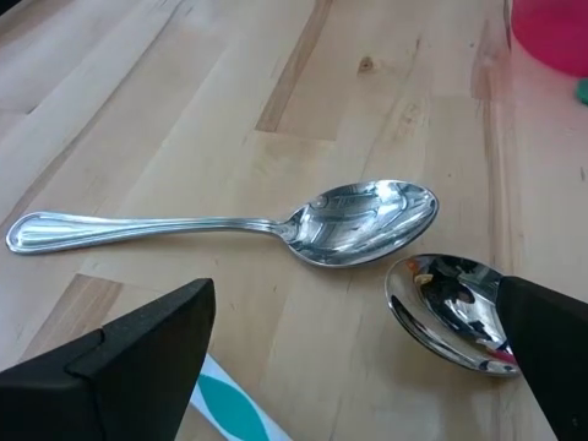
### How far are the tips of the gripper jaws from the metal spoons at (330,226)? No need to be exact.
2 inches

